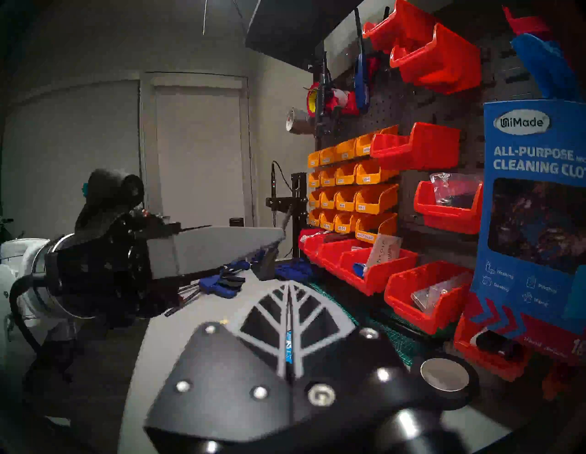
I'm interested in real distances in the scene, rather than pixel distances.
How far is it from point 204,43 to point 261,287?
2.659 m

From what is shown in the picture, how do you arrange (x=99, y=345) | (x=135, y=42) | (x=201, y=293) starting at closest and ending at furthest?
(x=201, y=293) < (x=99, y=345) < (x=135, y=42)

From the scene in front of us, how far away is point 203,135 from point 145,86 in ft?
2.486

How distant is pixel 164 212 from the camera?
218.5 cm

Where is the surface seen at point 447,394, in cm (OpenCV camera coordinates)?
(22.7, 24.2, 25.7)

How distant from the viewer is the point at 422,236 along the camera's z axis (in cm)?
51.7

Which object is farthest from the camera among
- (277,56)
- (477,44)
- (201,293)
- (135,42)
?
(135,42)

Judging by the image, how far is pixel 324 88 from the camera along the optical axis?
0.612 meters

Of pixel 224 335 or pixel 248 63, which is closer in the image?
pixel 224 335

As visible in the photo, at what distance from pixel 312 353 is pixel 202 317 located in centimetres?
56.2

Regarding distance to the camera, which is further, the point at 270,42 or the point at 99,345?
the point at 99,345

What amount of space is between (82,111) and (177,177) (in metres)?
1.215

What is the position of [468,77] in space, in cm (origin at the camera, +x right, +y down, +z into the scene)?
(31.2, -25.9, 31.2)

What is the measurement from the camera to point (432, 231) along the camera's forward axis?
1.609 feet

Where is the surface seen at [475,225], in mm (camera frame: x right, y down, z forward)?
(251, 0, 269)

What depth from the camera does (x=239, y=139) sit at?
237.7 centimetres

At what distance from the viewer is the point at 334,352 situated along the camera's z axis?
0.205 feet

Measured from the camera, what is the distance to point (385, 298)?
38.9 cm

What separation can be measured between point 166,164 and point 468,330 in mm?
2515

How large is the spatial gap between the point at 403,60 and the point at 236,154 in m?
2.246

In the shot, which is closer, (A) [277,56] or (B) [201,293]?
(B) [201,293]

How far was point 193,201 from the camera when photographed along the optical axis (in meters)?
2.283

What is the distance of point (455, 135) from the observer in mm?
388
